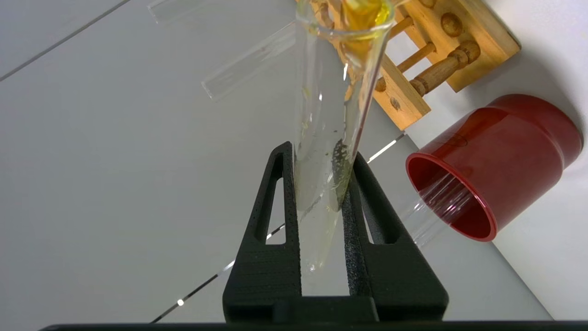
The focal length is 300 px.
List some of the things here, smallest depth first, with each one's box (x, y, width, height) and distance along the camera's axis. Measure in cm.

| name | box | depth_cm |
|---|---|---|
| red plastic cup | [406, 94, 176, 147] | 19.5 |
| wooden test tube rack | [313, 0, 207, 130] | 21.8 |

